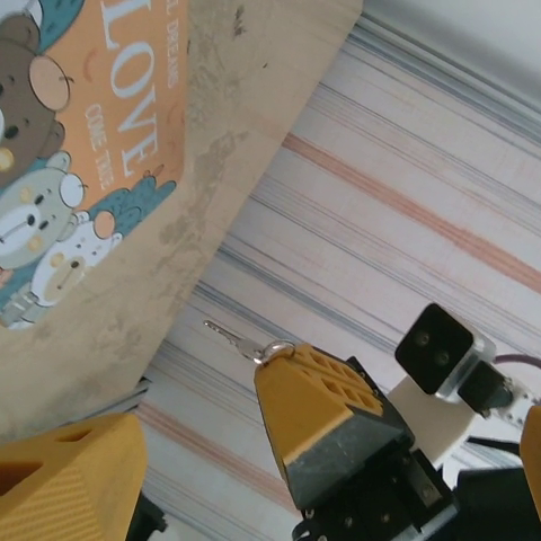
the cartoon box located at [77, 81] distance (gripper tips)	15 cm.
